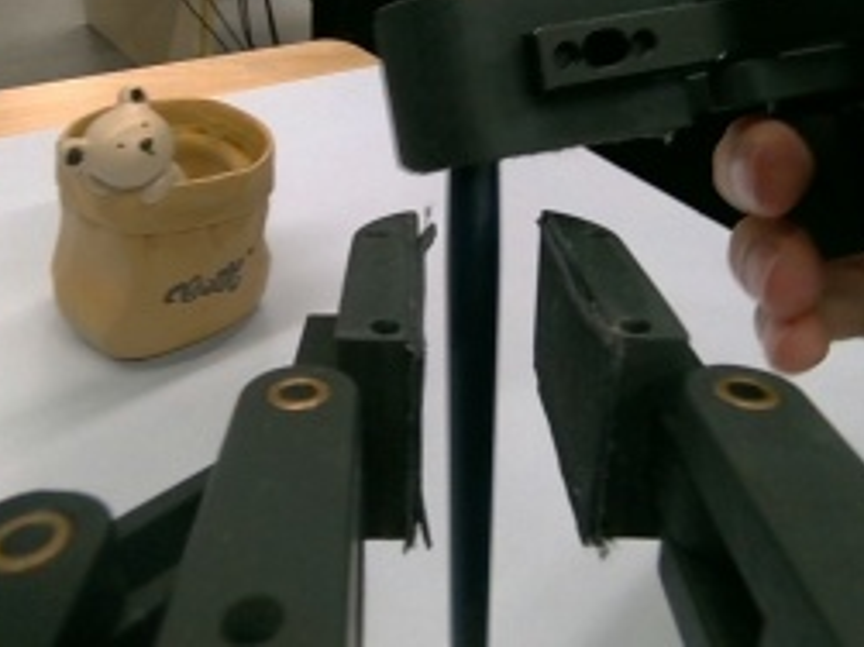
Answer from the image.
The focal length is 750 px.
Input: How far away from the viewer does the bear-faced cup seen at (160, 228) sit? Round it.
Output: 25cm from the camera.
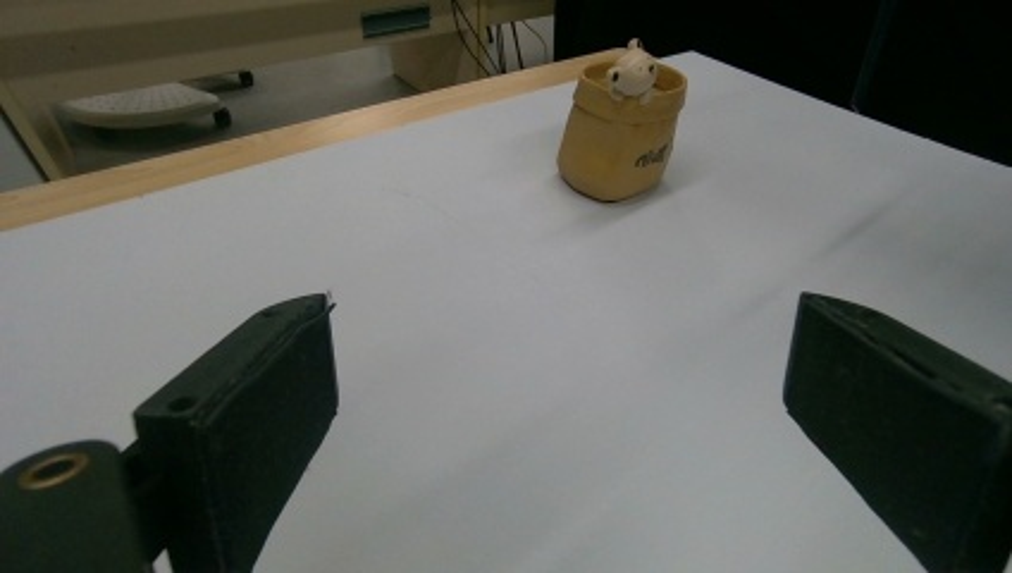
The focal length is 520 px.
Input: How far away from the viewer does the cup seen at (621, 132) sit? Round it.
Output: 34cm from the camera.
